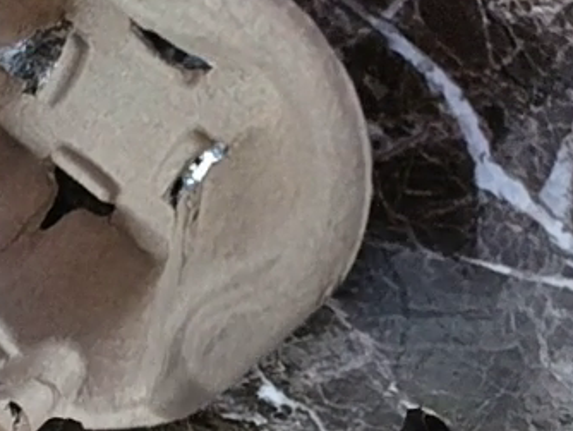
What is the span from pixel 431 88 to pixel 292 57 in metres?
0.053

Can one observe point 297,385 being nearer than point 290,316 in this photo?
No

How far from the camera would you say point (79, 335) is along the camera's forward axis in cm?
12.4

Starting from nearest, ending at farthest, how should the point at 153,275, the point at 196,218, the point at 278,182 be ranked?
the point at 278,182 → the point at 196,218 → the point at 153,275

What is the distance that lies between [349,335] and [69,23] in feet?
0.341

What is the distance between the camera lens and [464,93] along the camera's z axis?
12.0 centimetres

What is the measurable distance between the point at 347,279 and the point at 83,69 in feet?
0.267

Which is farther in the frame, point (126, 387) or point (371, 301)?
point (371, 301)

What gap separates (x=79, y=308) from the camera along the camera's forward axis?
0.419ft

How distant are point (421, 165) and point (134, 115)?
6.7cm

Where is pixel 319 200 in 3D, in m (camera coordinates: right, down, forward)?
(0.005, -0.002, 0.087)

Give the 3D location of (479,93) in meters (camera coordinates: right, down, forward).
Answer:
(0.042, -0.025, 0.120)

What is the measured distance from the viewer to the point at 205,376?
10.9 centimetres

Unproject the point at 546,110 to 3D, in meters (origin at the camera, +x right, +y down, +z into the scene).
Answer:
(0.057, -0.022, 0.119)

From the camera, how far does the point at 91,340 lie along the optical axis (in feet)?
0.406

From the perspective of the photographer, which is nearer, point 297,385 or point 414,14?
point 414,14

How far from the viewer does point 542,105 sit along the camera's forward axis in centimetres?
11.8

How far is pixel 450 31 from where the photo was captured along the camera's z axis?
0.115 m

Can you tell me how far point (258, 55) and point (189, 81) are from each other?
0.053m

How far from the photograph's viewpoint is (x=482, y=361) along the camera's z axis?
14.7 centimetres

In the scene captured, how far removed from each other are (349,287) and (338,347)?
1.9 cm

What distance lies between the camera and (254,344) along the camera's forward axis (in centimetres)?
10.4

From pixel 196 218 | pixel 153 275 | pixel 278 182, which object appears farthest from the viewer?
pixel 153 275
